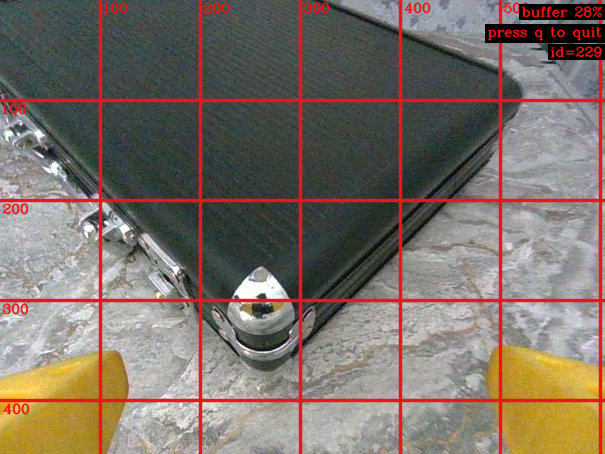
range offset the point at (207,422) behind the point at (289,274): 3.3 cm
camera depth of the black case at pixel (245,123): 16.3 cm
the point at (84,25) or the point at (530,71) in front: the point at (84,25)
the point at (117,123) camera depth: 15.9 cm
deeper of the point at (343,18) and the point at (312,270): the point at (343,18)
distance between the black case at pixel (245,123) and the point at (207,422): 12.7 cm
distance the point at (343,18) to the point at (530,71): 21.2 cm
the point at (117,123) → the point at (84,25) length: 10.5 cm
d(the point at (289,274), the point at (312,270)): 0.8 cm
